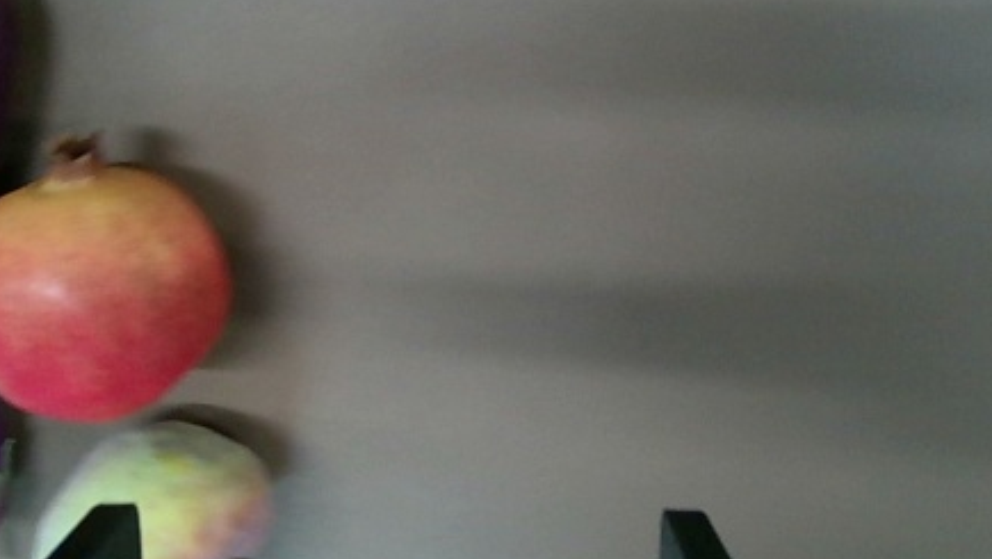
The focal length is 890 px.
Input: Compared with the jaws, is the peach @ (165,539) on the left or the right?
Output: Left
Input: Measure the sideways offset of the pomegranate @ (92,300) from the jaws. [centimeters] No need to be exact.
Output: Left 9 cm
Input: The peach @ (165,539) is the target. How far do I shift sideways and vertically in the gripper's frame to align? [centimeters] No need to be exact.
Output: Left 9 cm and down 6 cm
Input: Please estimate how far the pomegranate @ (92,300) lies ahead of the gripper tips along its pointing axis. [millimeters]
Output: 80 mm
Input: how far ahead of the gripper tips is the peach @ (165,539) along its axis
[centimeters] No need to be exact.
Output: 11 cm
